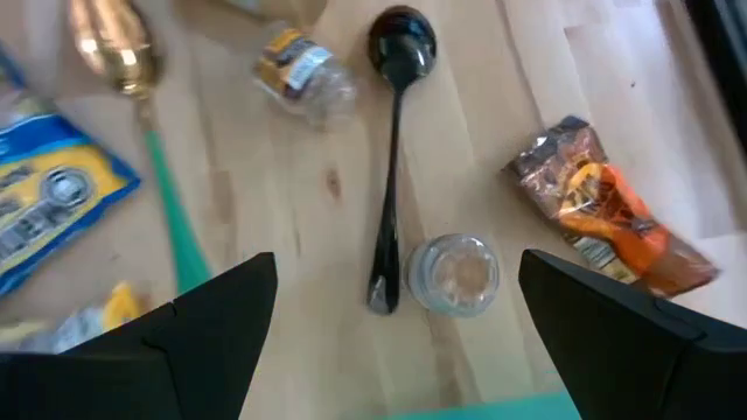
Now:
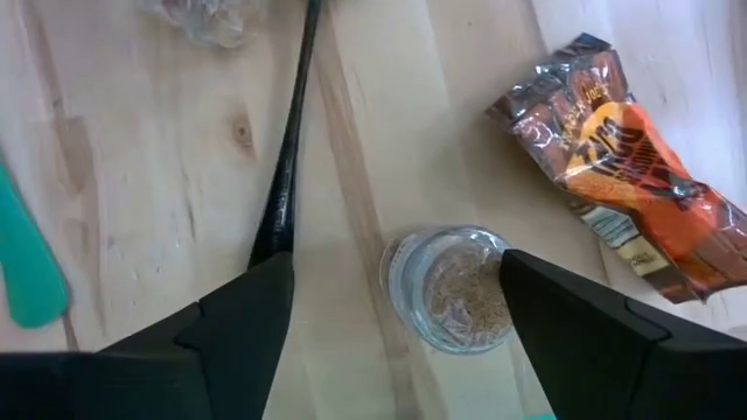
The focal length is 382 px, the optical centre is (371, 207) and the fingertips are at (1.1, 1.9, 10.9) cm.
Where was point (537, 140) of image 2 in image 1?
[537, 190]
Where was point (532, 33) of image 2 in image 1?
[533, 115]
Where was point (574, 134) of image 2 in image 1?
[564, 186]
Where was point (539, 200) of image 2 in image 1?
[541, 232]
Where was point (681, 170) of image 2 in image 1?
[643, 212]
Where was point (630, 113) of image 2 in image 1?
[606, 171]
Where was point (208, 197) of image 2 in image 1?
[309, 226]
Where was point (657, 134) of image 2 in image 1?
[626, 186]
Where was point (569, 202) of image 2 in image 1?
[562, 234]
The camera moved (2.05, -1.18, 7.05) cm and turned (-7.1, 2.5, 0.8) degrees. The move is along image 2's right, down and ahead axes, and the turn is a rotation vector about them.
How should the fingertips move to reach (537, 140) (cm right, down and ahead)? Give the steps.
Match in image 1: (537, 190)
Lens distortion: small
Corrected for the turn = (537, 190) rotated by (7.1, -2.5, -0.8) degrees = (519, 141)
Shift in x = 519 − 537 = -18 px
Pixels from centre = 519 − 371 = 148 px
Depth = (focal length × move right − pixels from centre × move ahead) / shift = (382 × 2.05 − 148 × 7.05) / (-18) = (783.1 − 1043.4) / (-18) = -260.3 / (-18) = 14.5 cm
Right of the camera = (x − centre x) × depth / focal length = (537 − 371) × 14.5 / 382 = 6.3 cm
Down from the camera = (y − centre y) × depth / focal length = (140 − 207) × 14.5 / 382 = -2.5 cm
From the fingertips = (right, down, depth) − fingertips = (6.3, -2.5, 14.5) − (1.1, 1.9, 10.9) = (5.2, -4.4, 3.6) cm
Between the fingers? no
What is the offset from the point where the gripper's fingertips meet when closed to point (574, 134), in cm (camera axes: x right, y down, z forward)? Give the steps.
Match in image 1: (564, 186)
Lens distortion: small
Corrected for the turn = (564, 186) rotated by (7.1, -2.5, -0.8) degrees = (546, 136)
Shift in x = 546 − 574 = -28 px
Pixels from centre = 546 − 371 = 175 px
Depth = (focal length × move right − pixels from centre × move ahead) / shift = (382 × 2.05 − 175 × 7.05) / (-28) = (783.1 − 1233.75) / (-28) = -450.65 / (-28) = 16.1 cm
Right of the camera = (x − centre x) × depth / focal length = (574 − 371) × 16.1 / 382 = 8.6 cm
Down from the camera = (y − centre y) × depth / focal length = (134 − 207) × 16.1 / 382 = -3.1 cm
From the fingertips = (right, down, depth) − fingertips = (8.6, -3.1, 16.1) − (1.1, 1.9, 10.9) = (7.5, -5.0, 5.2) cm
Between the fingers? no
